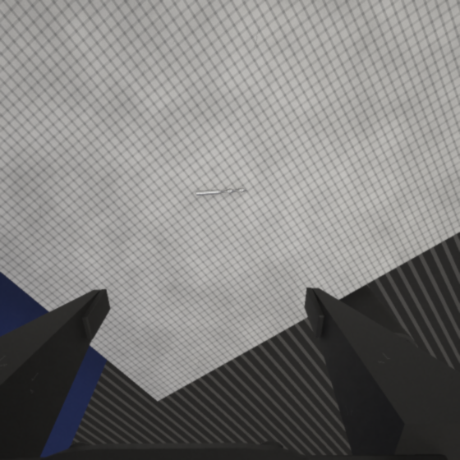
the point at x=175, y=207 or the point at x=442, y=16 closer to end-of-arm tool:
point at x=175, y=207
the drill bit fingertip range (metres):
0.22
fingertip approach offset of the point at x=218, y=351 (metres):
0.23
